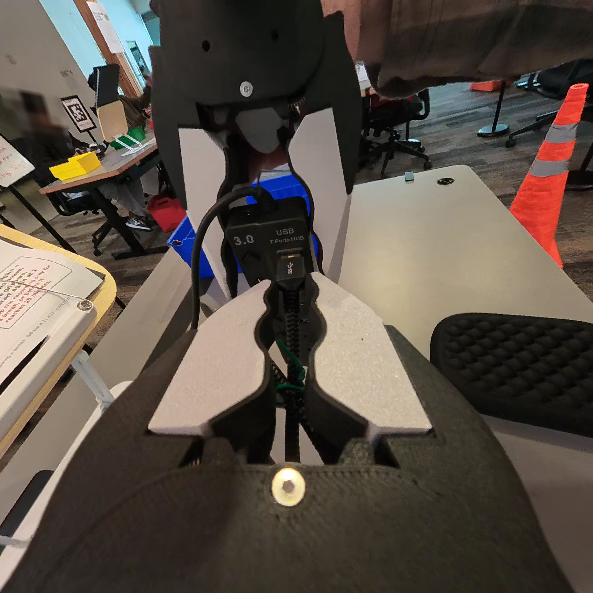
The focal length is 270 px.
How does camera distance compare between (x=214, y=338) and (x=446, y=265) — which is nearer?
(x=214, y=338)

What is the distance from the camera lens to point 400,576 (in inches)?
1.54

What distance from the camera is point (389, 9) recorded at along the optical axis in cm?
16.7

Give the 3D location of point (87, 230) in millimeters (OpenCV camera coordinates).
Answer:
(-2680, -837, 3373)

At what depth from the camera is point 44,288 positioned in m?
0.252

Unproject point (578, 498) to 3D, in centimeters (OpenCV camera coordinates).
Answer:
(22.3, 16.1, 21.7)

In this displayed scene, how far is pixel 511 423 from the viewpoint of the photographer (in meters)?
0.264

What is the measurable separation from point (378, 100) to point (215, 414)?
8.192 ft

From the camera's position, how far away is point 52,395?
1434 mm

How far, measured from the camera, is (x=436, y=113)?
3372 mm

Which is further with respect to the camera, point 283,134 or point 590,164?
point 590,164

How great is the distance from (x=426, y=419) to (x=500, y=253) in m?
0.468

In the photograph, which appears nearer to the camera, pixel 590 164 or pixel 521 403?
pixel 521 403

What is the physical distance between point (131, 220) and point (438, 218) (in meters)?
3.141

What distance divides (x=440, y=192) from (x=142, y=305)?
2.231 ft

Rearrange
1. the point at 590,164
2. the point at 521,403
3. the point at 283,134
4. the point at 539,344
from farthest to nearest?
the point at 590,164 → the point at 539,344 → the point at 521,403 → the point at 283,134

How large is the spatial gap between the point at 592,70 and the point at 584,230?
1.184 m

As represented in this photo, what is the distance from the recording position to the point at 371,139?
2.800 m

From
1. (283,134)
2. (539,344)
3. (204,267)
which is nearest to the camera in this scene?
(283,134)

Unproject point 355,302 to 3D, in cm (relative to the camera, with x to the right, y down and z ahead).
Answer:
(2.3, 0.2, 10.6)

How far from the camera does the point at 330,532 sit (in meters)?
0.043

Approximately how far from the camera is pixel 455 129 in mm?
2858

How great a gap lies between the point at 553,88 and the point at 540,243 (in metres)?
1.502
